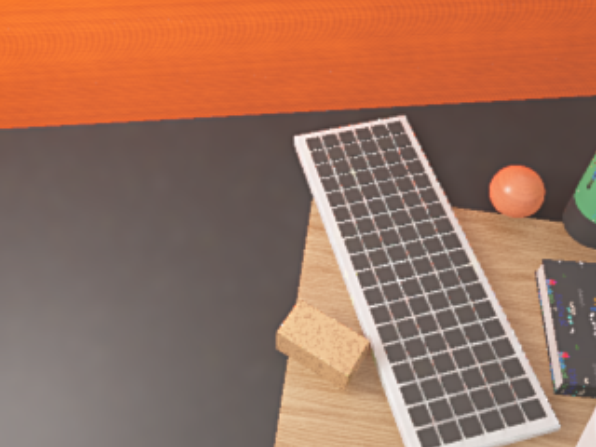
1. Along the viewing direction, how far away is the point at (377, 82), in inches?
41.7
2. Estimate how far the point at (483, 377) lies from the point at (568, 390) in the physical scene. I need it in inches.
2.9
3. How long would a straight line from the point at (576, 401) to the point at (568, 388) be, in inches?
0.8
